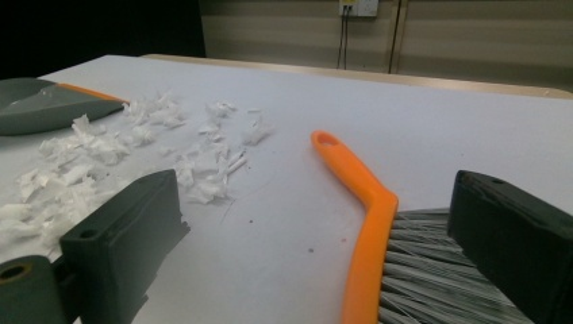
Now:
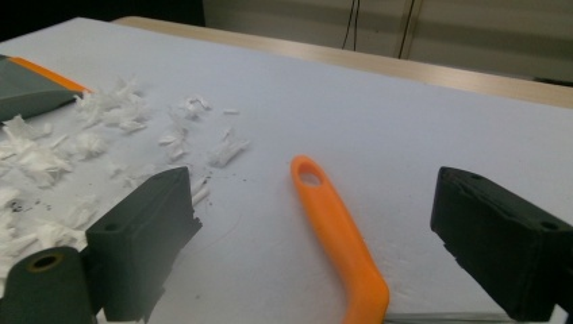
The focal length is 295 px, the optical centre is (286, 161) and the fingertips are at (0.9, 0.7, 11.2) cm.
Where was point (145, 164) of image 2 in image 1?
[191, 145]
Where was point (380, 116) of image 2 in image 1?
[379, 108]
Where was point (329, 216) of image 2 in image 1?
[346, 165]
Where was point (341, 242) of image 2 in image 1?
[358, 178]
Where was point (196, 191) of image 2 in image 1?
[235, 160]
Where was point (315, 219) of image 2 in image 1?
[335, 165]
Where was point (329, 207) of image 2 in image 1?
[345, 159]
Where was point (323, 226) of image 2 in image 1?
[342, 169]
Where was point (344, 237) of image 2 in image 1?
[360, 175]
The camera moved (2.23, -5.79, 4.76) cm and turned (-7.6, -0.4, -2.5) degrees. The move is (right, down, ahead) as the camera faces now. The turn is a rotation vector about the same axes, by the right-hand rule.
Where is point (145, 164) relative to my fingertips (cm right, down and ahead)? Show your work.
In image 1: (191, 145)
Lens distortion: small
Without the rotation = (191, 145) rotated by (7.6, 0.4, 2.5) degrees = (193, 101)
Disparity in y = 101 - 164 = -63 px
Pixels from centre = 101 - 161 = -60 px
Depth = (focal length · move down - pixels from centre · move ahead) / disparity = (295 · (-5.79) - (-60) · 4.76) / (-63) = (-1708.05 - (-285.6)) / (-63) = -1422.45 / (-63) = 22.6 cm
Right of the camera = (x - centre x) · depth / focal length = (145 - 286) · 22.6 / 295 = -10.8 cm
Down from the camera = (y - centre y) · depth / focal length = (164 - 161) · 22.6 / 295 = 0.2 cm
From the fingertips = (right, down, depth) - fingertips = (-10.8, 0.2, 22.6) - (0.9, 0.7, 11.2) = (-11.7, -0.5, 11.4) cm
Between the fingers? no
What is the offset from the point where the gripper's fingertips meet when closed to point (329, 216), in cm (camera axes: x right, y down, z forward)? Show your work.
In image 1: (346, 165)
Lens distortion: small
Without the rotation = (346, 165) rotated by (7.6, 0.4, 2.5) degrees = (349, 128)
Disparity in y = 128 - 216 = -88 px
Pixels from centre = 128 - 161 = -33 px
Depth = (focal length · move down - pixels from centre · move ahead) / disparity = (295 · (-5.79) - (-33) · 4.76) / (-88) = (-1708.05 - (-157.08)) / (-88) = -1550.97 / (-88) = 17.6 cm
Right of the camera = (x - centre x) · depth / focal length = (329 - 286) · 17.6 / 295 = 2.6 cm
Down from the camera = (y - centre y) · depth / focal length = (216 - 161) · 17.6 / 295 = 3.3 cm
From the fingertips = (right, down, depth) - fingertips = (2.6, 3.3, 17.6) - (0.9, 0.7, 11.2) = (1.7, 2.6, 6.4) cm
Between the fingers? no
